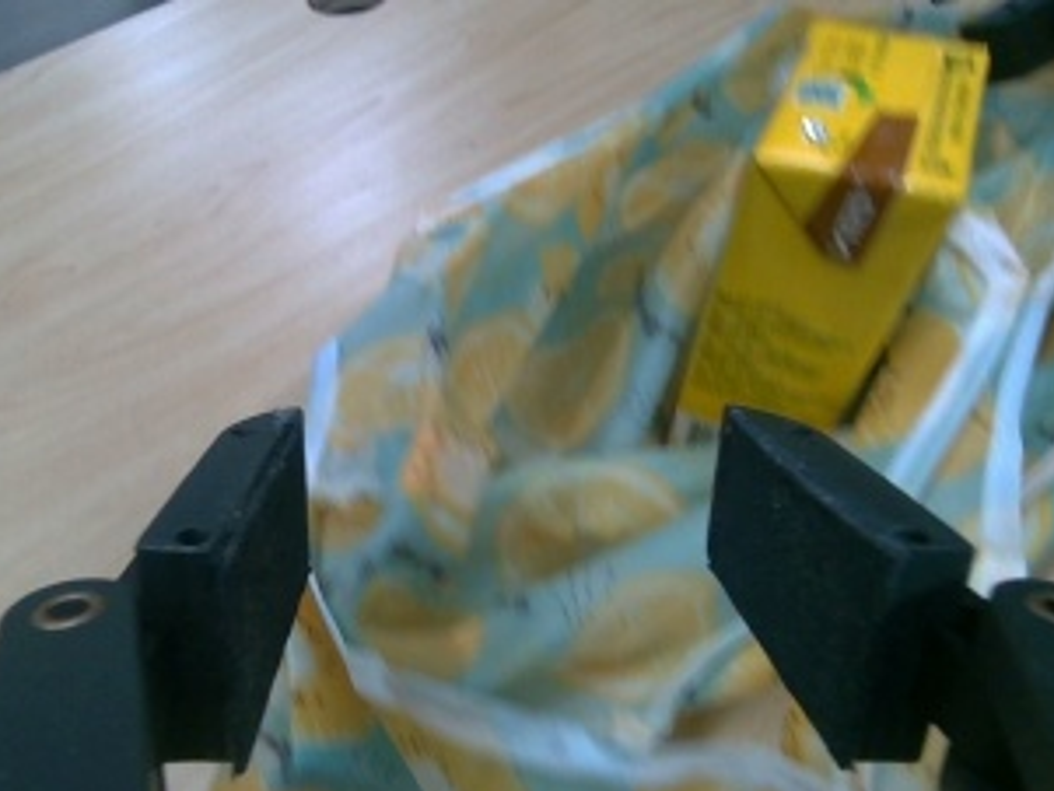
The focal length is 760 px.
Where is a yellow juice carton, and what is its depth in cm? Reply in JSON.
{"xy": [859, 166], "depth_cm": 14.9}
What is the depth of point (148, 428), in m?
0.259
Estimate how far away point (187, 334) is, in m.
0.285
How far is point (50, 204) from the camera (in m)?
0.341
